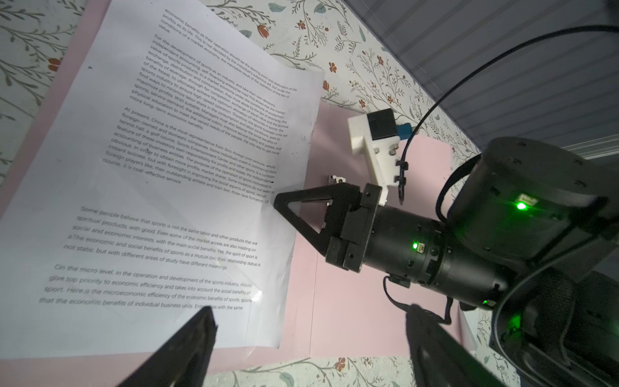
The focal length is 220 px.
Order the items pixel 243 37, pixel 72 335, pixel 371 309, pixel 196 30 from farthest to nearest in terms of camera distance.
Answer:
pixel 371 309 > pixel 243 37 > pixel 196 30 > pixel 72 335

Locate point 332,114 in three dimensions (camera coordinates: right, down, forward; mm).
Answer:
(34, -111, 325)

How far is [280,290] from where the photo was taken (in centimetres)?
23.3

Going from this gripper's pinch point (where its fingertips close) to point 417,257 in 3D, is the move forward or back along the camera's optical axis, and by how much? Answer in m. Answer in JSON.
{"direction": "forward", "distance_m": 0.079}

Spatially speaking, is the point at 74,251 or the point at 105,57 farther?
the point at 105,57

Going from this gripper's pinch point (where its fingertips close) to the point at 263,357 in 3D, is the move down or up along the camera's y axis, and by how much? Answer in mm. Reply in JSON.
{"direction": "down", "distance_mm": 99}

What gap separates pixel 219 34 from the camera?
0.243 m

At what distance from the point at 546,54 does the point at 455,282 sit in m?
0.568

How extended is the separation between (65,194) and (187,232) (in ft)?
0.274

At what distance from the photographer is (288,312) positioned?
0.234 meters

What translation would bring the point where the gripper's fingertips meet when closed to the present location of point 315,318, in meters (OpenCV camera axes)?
(0.008, 0.084, 0.157)

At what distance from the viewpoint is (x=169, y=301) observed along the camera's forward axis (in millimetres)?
179

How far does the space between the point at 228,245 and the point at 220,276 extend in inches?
1.05

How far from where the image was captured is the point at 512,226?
5.05 inches

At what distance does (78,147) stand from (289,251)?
0.645ft

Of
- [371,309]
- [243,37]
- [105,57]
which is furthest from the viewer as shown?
[371,309]

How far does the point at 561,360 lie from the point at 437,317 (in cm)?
25.9

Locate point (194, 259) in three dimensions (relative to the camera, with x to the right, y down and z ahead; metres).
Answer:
(-0.103, 0.055, 0.194)

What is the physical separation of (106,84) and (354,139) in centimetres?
21.8

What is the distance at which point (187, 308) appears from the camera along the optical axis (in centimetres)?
18.5

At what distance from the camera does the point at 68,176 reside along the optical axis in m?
0.158

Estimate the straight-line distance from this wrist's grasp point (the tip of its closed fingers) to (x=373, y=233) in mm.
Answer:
104

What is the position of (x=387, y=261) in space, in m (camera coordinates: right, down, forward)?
(0.065, 0.052, 0.181)

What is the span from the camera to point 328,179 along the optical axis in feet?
0.976

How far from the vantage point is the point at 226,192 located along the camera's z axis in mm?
219

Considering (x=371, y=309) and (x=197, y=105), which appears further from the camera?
(x=371, y=309)

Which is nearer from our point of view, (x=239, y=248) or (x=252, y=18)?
(x=239, y=248)
